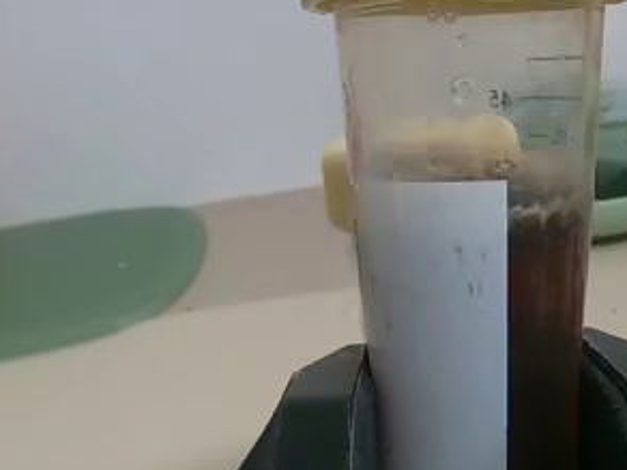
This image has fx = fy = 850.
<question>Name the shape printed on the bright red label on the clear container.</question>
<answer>The label is white, not red</answer>
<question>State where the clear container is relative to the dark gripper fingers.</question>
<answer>The clear container is between the dark gripper fingers.</answer>
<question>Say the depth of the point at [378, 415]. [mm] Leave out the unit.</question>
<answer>87</answer>
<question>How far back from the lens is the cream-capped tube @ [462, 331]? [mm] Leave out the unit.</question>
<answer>79</answer>
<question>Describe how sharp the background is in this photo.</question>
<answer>Soft and blurry</answer>
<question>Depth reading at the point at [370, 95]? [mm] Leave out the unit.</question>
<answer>82</answer>
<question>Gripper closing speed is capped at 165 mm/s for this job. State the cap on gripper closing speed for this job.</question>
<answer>165 mm/s</answer>
